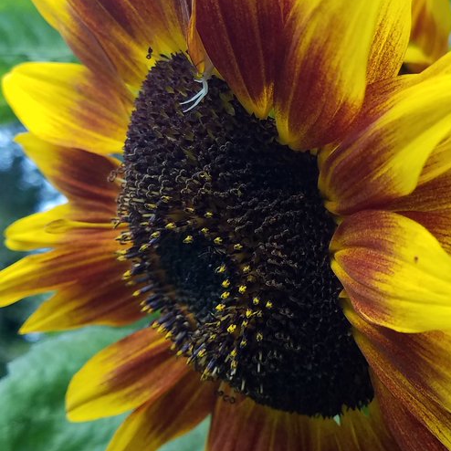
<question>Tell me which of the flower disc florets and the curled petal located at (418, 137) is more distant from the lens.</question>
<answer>The flower disc florets</answer>
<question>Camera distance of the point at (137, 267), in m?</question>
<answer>Approx. 0.277 m</answer>
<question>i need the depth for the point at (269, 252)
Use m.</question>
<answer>Approx. 0.238 m</answer>
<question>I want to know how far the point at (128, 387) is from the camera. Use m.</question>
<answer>Approx. 0.287 m</answer>
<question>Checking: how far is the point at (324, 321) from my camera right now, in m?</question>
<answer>Approx. 0.236 m</answer>
